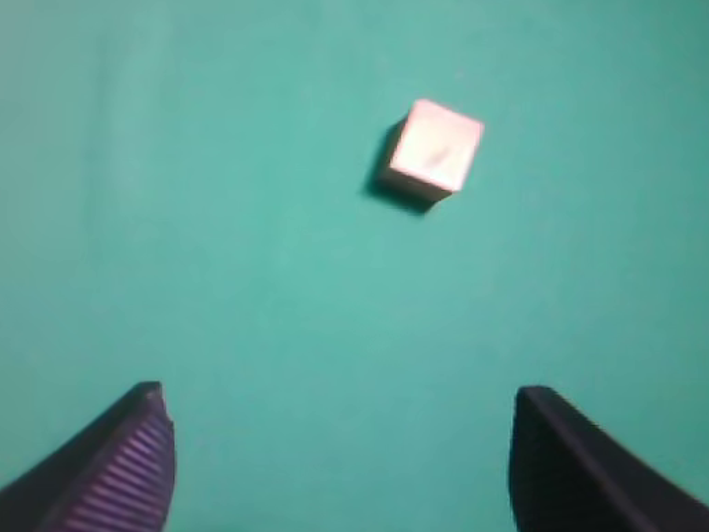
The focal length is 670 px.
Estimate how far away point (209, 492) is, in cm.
27.5
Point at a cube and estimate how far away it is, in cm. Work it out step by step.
Location: (429, 162)
Endpoints: (415, 193), (451, 110)
Size in pixels = √((451 - 415)² + (193 - 110)²) = 90 px
Real size ≈ 3.9 cm
Depth = focal length × real size / size in pixels = 670 × 3.9 / 90 = 29.0 cm
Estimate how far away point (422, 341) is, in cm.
29.6
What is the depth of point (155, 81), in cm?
29.4
